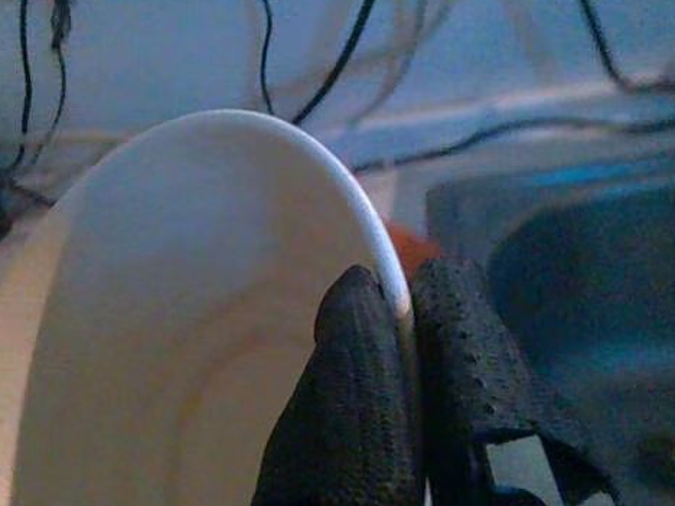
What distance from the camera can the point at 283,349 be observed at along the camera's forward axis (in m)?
0.157

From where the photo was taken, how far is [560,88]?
0.472 m

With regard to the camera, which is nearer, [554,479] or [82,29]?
[554,479]

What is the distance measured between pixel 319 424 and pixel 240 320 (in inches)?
4.13

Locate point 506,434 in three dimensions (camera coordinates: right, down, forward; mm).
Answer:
(18, 19, 61)

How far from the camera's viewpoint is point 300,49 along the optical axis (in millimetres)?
463

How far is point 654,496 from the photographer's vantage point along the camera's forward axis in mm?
401

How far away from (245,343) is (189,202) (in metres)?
0.042

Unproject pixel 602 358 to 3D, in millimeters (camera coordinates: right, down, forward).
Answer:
(219, 88, 475)

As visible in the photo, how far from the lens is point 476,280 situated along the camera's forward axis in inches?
3.41

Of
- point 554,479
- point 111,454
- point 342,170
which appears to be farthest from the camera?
point 111,454

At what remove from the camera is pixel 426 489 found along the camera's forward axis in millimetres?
64

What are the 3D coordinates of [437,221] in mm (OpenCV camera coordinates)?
(72, -22, 420)

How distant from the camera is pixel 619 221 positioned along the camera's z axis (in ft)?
1.368

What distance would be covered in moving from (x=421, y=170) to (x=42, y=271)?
0.356 meters

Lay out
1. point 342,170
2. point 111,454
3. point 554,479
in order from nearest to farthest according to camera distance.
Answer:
point 554,479
point 342,170
point 111,454

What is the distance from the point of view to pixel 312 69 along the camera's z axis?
472 mm

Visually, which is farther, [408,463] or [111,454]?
[111,454]

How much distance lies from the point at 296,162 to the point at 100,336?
3.64 inches

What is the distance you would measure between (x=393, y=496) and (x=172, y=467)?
12.6 centimetres

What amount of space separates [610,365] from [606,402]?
0.032m

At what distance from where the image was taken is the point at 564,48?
1.494ft

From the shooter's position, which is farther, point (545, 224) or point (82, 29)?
point (82, 29)
